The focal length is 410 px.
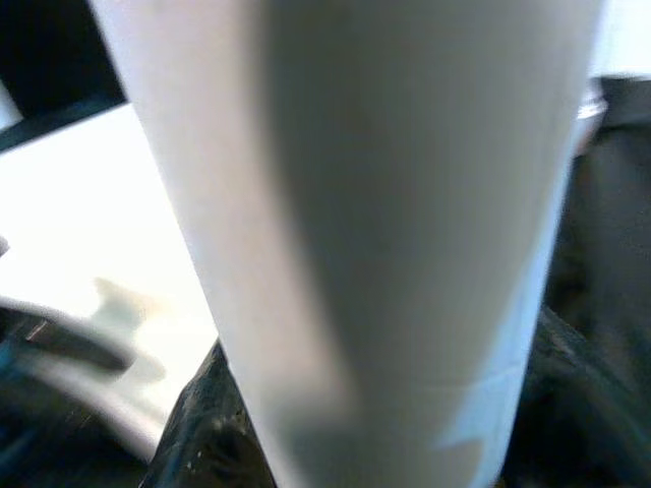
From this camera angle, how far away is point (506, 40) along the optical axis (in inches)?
1.80

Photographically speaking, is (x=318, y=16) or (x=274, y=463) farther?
(x=274, y=463)

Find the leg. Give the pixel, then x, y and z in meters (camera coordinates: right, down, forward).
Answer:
(387, 203), at (0.008, -0.005, 0.053)

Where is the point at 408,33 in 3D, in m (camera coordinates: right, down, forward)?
(0.009, -0.023, 0.046)

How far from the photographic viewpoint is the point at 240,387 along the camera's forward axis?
0.066m

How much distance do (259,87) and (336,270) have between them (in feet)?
0.084

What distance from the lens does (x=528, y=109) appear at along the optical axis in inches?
1.99

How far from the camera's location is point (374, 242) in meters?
0.055

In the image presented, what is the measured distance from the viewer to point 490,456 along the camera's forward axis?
0.061 m

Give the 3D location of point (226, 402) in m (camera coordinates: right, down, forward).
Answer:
(-0.015, 0.025, 0.062)

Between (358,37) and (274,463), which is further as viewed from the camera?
(274,463)

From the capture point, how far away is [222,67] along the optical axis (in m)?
0.045

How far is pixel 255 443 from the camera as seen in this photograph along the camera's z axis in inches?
2.40

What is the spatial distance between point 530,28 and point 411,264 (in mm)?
32

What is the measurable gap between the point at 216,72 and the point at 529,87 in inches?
1.46

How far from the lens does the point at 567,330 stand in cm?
6.7

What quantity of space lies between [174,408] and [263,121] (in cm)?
4.5

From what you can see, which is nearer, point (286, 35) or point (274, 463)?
point (286, 35)
